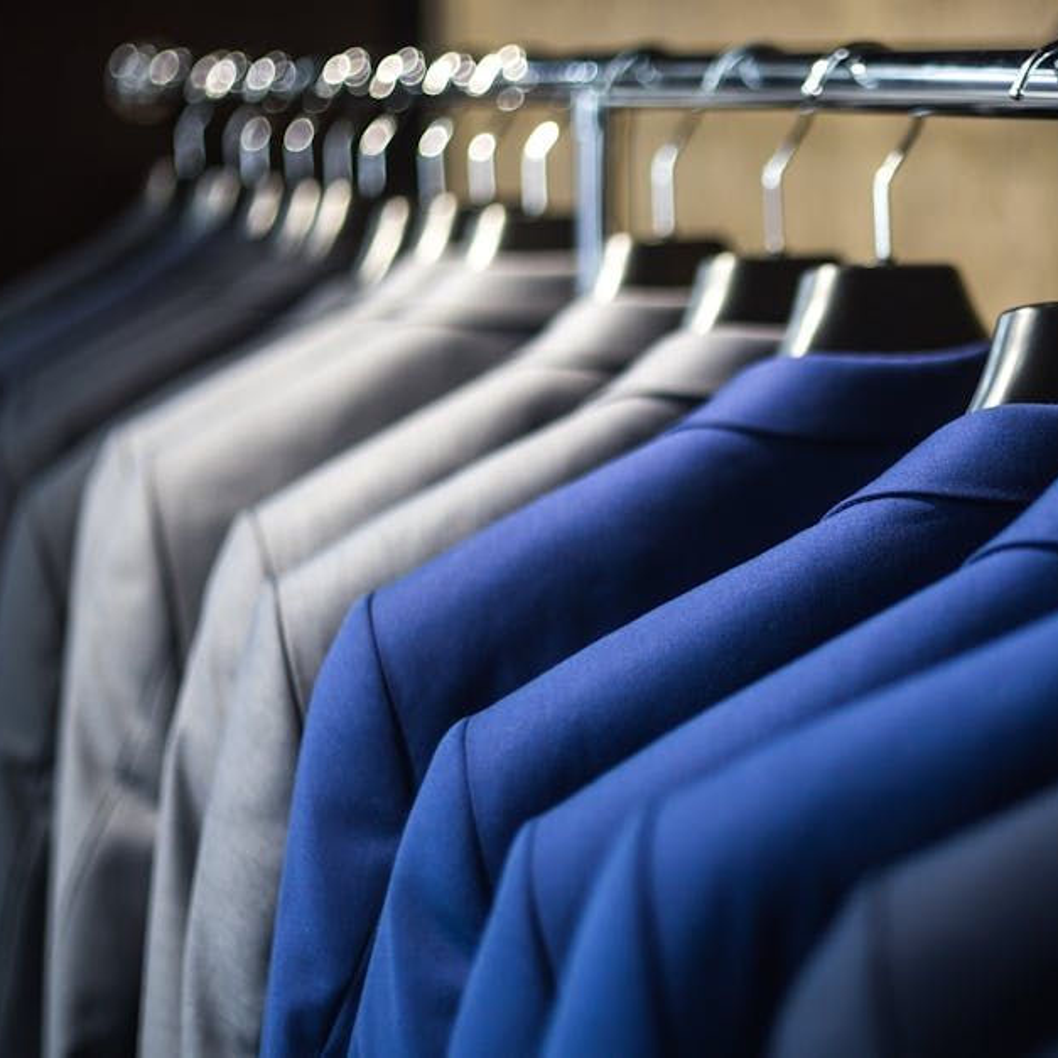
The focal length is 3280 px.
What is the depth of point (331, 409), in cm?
241.0
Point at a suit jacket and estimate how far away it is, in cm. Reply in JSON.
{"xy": [829, 677], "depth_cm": 156.1}
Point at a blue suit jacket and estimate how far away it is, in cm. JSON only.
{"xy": [682, 684], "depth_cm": 170.5}
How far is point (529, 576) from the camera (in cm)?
190.8
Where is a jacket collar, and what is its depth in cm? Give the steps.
Position in the image: (846, 395)
Endpoints: (675, 429), (979, 380)
Size in pixels = √((979 − 675)² + (429 − 380)²) = 308 px
True size ≈ 18.3 cm
Depth = focal length × true size ÷ size in pixels = 3280 × 18.3 ÷ 308 = 194.9 cm
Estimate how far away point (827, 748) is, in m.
1.448
